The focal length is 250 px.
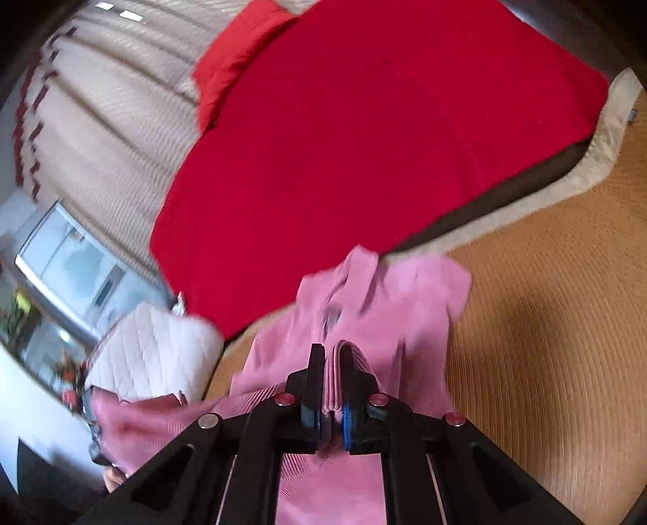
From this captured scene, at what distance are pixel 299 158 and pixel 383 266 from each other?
210 millimetres

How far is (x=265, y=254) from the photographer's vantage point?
45.7cm

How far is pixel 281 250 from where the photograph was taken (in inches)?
16.98

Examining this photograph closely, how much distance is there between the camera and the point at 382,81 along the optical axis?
0.239m

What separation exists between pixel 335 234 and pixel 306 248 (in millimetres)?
62

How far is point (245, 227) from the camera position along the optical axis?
0.461 m

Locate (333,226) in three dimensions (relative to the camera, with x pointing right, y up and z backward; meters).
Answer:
(0.007, 0.083, -0.362)

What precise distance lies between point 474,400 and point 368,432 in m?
0.155

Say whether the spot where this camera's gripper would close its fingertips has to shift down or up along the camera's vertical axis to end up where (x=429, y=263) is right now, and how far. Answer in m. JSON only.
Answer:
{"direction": "up", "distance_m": 0.060}

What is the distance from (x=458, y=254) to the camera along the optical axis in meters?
0.264

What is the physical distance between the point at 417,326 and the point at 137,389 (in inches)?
33.40

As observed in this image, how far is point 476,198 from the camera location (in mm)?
241

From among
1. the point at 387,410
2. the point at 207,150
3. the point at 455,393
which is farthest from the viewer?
the point at 207,150

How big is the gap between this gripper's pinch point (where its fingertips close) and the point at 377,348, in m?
0.125

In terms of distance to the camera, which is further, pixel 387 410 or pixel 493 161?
pixel 493 161

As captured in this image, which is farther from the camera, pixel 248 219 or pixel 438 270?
pixel 248 219

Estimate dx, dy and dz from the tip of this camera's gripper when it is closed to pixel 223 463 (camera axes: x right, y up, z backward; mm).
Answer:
(-34, -20, 72)

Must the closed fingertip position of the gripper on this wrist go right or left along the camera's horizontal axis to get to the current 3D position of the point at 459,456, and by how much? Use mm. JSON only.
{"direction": "right", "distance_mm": 36}

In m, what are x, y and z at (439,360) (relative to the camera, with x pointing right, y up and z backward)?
(0.099, -0.069, -0.199)

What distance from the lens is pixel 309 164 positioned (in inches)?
13.55

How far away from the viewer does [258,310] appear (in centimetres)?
51.8

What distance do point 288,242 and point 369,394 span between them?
364 millimetres

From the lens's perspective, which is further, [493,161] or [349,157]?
[349,157]

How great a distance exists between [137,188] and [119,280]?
0.560 meters

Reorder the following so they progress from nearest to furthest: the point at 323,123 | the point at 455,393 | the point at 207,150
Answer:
1. the point at 455,393
2. the point at 323,123
3. the point at 207,150

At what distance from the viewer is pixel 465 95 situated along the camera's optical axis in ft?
0.640

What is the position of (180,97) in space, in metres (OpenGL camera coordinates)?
(-0.451, 0.567, -0.497)
